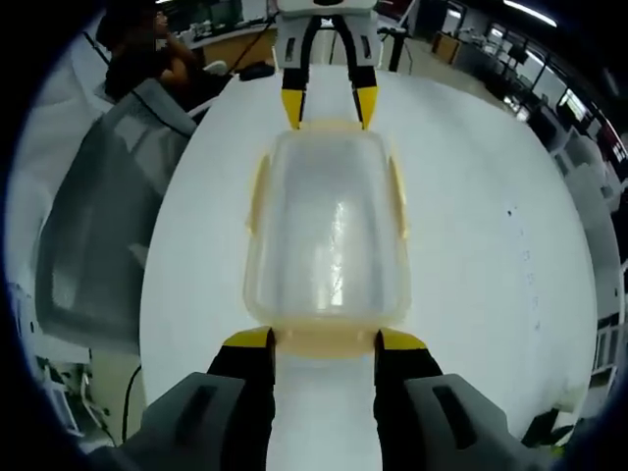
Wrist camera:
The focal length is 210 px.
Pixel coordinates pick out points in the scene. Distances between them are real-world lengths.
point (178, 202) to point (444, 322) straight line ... 39 centimetres
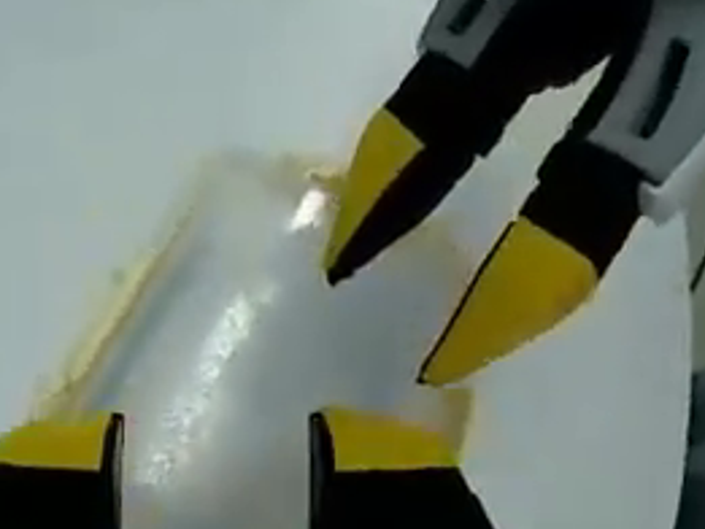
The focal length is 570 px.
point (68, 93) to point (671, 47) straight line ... 27 centimetres
